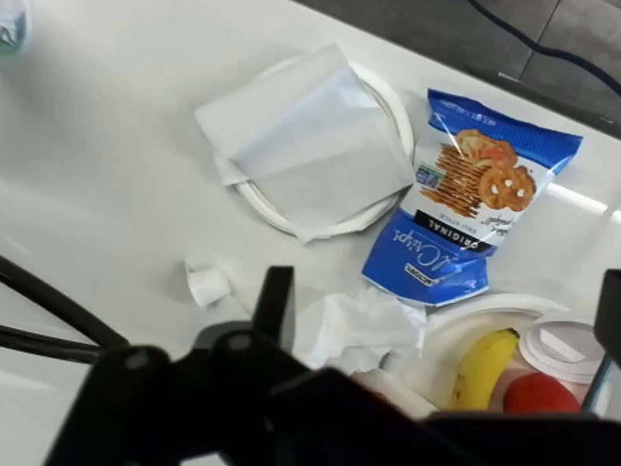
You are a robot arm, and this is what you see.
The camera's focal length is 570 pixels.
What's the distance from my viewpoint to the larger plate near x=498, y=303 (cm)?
Relative to the camera, the larger plate near x=498, y=303 sits at a depth of 49.9 cm.
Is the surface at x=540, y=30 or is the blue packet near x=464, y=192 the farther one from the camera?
Out of the surface at x=540, y=30 and the blue packet near x=464, y=192, the one further from the camera is the surface at x=540, y=30.
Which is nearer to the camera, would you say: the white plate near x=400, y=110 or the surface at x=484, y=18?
Of the white plate near x=400, y=110 and the surface at x=484, y=18, the one in front from the camera's view is the white plate near x=400, y=110.
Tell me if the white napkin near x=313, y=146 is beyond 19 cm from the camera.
Yes
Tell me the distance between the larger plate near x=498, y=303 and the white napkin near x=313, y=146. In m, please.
A straight line from the larger plate near x=498, y=303 to the white napkin near x=313, y=146 would be 0.216 m long.
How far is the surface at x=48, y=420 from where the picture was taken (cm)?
The surface at x=48, y=420 lies at roughly 59.8 cm from the camera.
